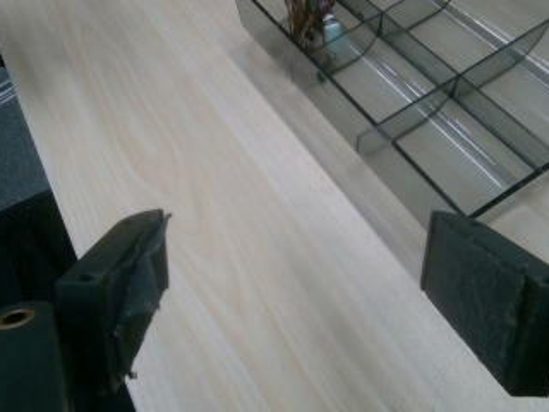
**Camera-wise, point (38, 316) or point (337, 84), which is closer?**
point (38, 316)

